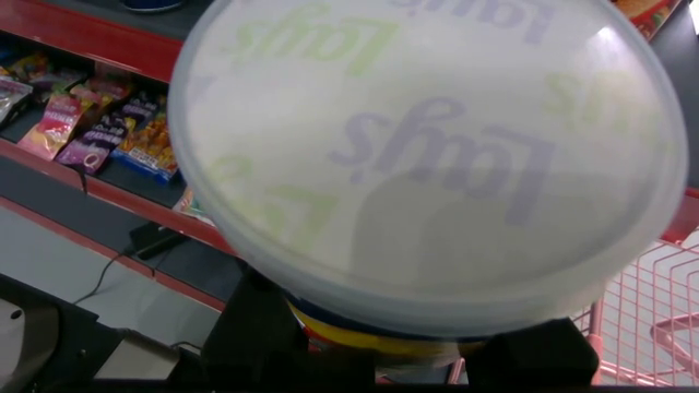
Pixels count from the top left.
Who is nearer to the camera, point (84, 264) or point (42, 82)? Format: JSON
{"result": "point (42, 82)"}
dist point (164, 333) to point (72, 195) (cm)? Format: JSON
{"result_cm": 56.4}
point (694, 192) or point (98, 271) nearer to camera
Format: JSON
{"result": "point (694, 192)"}
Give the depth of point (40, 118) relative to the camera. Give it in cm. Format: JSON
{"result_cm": 85.2}
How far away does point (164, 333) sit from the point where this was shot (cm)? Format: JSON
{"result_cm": 105.8}
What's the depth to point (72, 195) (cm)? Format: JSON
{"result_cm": 118.4}
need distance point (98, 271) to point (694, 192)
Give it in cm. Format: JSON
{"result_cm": 139.2}
